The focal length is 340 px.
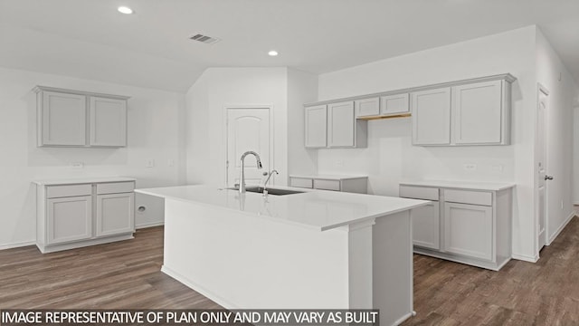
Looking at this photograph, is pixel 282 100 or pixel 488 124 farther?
pixel 282 100

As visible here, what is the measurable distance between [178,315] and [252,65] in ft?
12.8

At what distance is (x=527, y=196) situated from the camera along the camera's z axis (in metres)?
3.83

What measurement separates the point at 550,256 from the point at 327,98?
12.3 ft

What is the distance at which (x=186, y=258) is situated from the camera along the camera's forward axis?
3.17 m

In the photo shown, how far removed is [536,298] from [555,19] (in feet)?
9.34

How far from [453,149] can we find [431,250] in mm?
1320

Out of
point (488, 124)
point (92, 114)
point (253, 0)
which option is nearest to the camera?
point (253, 0)

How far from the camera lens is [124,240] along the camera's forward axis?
15.8 ft

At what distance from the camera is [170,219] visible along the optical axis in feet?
11.2

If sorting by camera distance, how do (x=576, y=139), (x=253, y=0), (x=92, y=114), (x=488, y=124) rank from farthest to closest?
1. (x=576, y=139)
2. (x=92, y=114)
3. (x=488, y=124)
4. (x=253, y=0)

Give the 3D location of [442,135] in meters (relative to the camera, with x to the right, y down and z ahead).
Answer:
(1.86, -0.34, 4.12)

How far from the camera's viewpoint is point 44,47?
4.21m

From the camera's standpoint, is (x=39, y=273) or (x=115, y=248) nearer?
(x=39, y=273)

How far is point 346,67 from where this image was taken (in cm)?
552

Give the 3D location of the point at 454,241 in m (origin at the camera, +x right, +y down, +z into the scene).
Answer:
(1.81, 0.86, 3.73)

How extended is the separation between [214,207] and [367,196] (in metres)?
1.21

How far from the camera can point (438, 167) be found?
4.48m

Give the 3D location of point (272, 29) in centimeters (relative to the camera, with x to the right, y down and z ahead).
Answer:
(-19, -154, 392)

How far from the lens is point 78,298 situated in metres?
2.86

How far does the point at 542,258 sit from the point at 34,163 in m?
6.44

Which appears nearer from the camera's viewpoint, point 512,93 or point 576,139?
point 512,93

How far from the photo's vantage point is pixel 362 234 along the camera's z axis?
194cm
